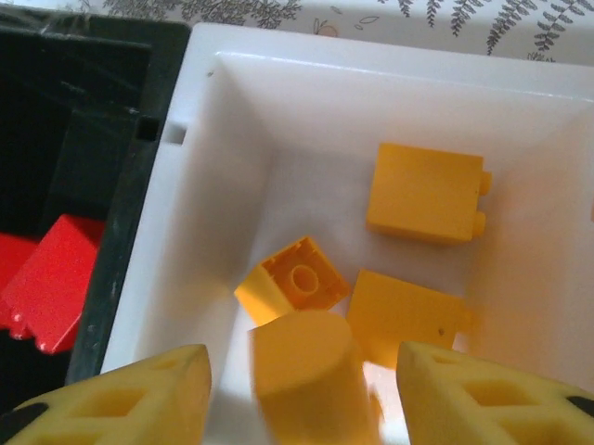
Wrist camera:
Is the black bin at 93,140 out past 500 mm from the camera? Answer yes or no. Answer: No.
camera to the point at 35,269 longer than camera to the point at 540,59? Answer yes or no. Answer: No.
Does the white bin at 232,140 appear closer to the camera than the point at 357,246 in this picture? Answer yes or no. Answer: Yes.
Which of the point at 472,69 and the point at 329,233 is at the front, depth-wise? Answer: The point at 472,69.
